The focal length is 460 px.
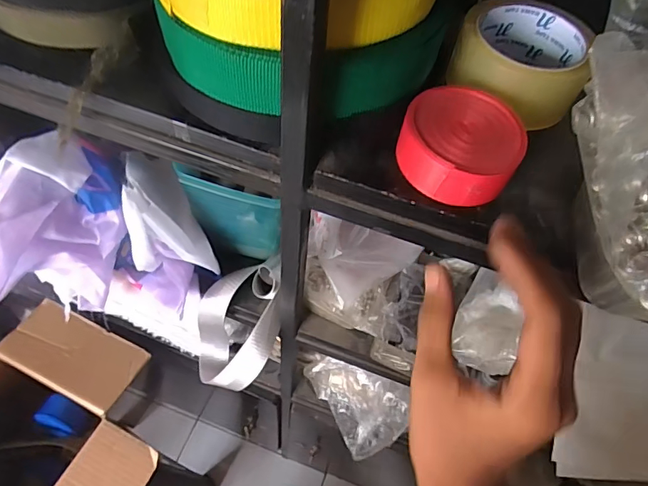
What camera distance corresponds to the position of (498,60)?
1.041 ft

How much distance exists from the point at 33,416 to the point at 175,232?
488 millimetres

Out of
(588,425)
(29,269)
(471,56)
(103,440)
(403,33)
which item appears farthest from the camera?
(103,440)

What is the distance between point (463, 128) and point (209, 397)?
1.247 meters

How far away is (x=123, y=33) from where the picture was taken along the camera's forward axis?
34.0cm

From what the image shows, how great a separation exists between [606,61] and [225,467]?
134.4 cm

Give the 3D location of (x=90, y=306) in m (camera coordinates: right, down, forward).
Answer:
(-0.270, 0.074, 0.532)

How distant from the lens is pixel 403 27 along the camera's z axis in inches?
10.72

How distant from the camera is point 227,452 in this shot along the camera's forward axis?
1.291 metres

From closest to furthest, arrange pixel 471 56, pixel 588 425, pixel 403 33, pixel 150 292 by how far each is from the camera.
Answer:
pixel 403 33 → pixel 471 56 → pixel 588 425 → pixel 150 292

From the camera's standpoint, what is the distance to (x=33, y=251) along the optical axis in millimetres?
470

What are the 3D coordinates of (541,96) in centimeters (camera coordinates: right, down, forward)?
(14.9, -10.0, 31.5)

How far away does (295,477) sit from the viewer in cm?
127.1

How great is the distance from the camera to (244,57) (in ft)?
0.861

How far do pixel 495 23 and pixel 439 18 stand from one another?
3.47 inches

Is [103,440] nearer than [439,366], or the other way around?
[439,366]

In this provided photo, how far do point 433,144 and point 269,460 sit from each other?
1235mm

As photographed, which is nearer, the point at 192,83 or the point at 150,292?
the point at 192,83

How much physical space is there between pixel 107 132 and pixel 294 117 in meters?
0.171

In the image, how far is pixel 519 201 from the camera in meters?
0.305

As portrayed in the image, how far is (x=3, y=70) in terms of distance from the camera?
0.335 metres

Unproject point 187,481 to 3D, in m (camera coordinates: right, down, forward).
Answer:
(-0.366, 0.640, 1.237)

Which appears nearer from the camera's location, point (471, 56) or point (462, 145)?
point (462, 145)
